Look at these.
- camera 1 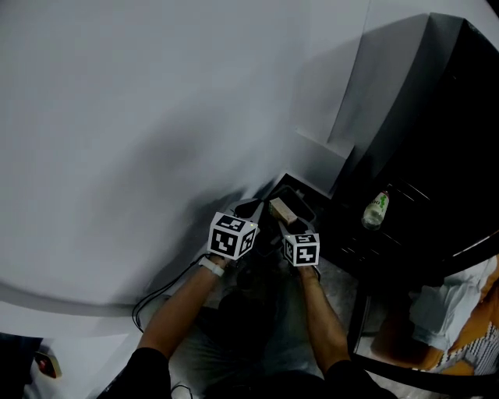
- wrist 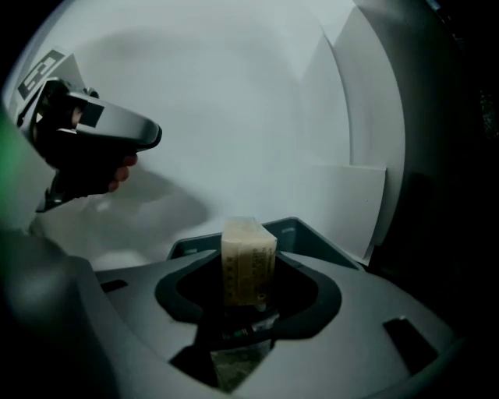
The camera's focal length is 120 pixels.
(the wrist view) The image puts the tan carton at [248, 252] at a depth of 7.9cm.
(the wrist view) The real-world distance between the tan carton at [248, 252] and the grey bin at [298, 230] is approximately 20.5cm.
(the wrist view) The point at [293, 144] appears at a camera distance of 34.6cm.
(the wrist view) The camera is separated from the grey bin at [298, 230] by 24.7cm.
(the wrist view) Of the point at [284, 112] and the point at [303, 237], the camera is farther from the point at [284, 112].
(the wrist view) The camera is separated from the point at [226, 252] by 7.9cm.
